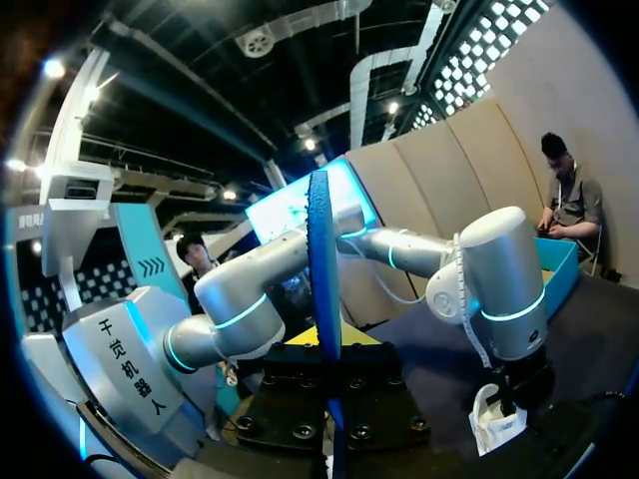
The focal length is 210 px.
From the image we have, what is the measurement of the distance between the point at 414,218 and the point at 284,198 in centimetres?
132.0

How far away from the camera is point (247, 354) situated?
31.7 cm

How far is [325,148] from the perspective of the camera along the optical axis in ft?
21.160

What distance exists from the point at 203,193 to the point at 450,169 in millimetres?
6279

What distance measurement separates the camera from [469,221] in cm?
209.6

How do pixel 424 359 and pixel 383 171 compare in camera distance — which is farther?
pixel 383 171

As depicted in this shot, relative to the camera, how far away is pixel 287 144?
5718 mm

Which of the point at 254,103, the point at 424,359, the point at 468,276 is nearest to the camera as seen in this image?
the point at 468,276

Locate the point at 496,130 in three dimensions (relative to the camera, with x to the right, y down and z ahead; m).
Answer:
(1.963, -1.391, 1.672)

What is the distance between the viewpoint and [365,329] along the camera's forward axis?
87.88 inches

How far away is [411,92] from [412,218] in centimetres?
512.2

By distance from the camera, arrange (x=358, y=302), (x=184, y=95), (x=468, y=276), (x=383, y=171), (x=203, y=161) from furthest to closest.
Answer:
1. (x=203, y=161)
2. (x=184, y=95)
3. (x=358, y=302)
4. (x=383, y=171)
5. (x=468, y=276)

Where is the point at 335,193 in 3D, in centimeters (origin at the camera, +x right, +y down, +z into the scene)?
(1.9, -47.5, 186.6)

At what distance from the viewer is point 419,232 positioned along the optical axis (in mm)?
2069

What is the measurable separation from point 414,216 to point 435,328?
1.570 meters

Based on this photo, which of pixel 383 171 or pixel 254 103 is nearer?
pixel 383 171

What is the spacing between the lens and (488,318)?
0.641 ft

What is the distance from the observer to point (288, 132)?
5193 millimetres

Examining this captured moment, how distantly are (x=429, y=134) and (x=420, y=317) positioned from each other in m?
2.146

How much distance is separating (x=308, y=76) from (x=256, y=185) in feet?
13.037

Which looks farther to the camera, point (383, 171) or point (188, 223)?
point (188, 223)

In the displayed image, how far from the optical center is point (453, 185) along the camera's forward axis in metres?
2.072

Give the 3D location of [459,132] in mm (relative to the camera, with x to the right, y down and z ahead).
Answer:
(1525, -1374, 1942)
